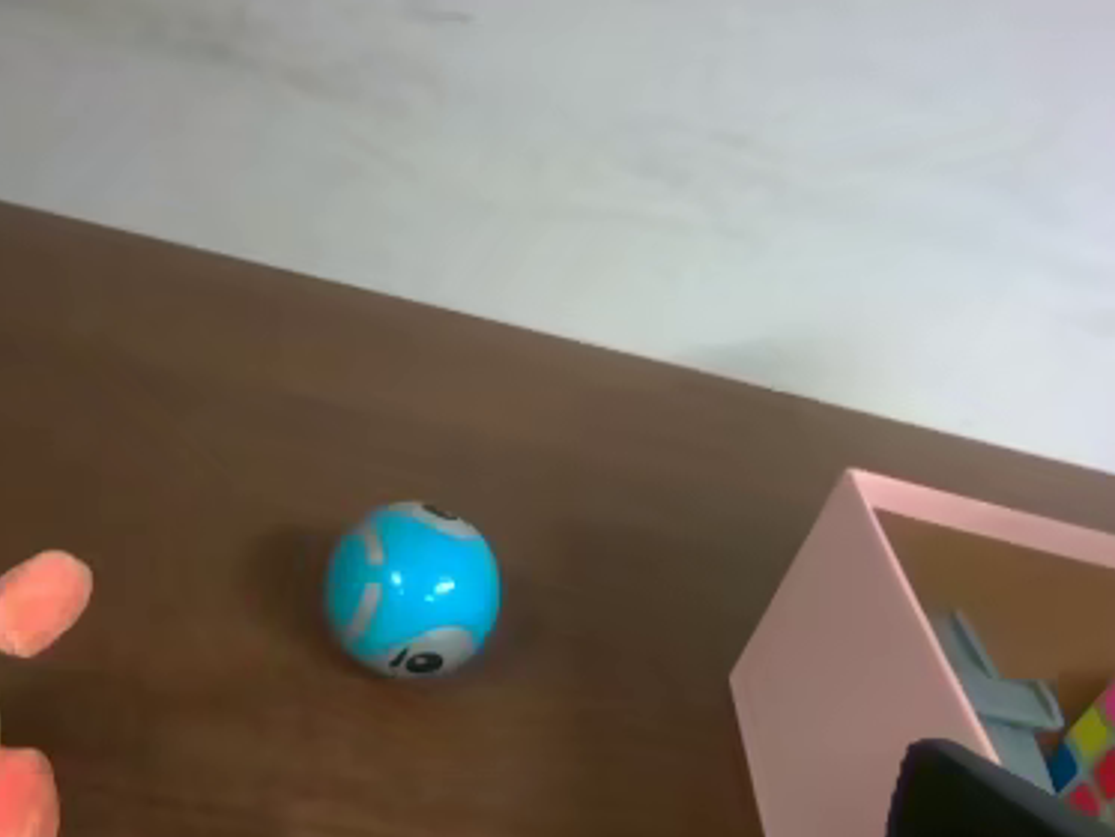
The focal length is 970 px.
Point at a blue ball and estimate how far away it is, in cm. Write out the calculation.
Location: (414, 596)
Edges: (412, 503), (412, 677)
Size in the image = 677 - 503 = 174 px
Physical size ≈ 5.7 cm
Depth = focal length * physical size / size in the image = 970 * 5.7 / 174 = 31.8 cm
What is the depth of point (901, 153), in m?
0.56
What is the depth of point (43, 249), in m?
0.56
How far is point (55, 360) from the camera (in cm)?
46.5
